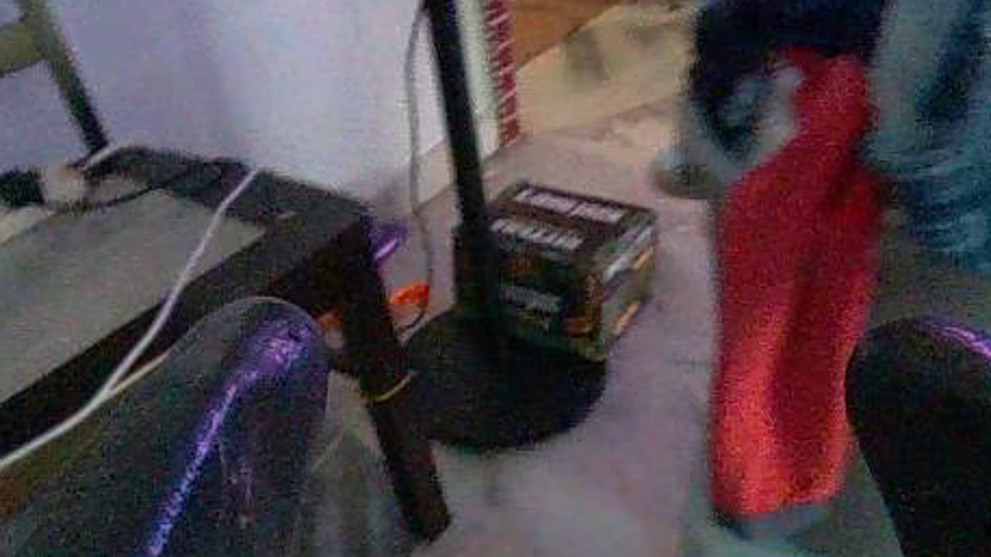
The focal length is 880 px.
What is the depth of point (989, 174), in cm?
33.1
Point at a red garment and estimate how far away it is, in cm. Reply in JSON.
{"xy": [801, 217], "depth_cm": 41.1}
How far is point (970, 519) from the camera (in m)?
0.078
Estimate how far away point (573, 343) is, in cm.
119.0
